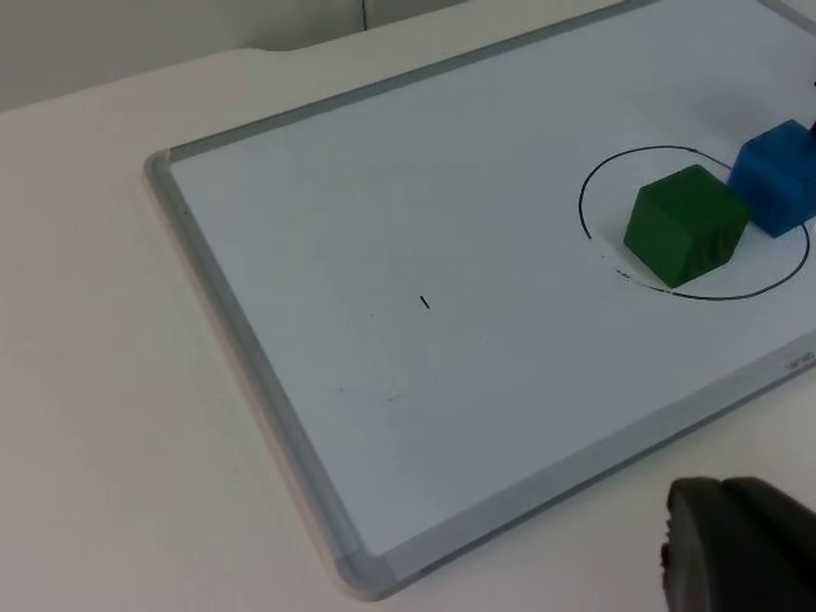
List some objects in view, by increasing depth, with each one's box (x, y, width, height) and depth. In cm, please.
- green cube: [625, 166, 126, 122]; 47.5 cm
- blue cube: [728, 120, 88, 117]; 50.2 cm
- whiteboard: [148, 0, 668, 597]; 50.9 cm

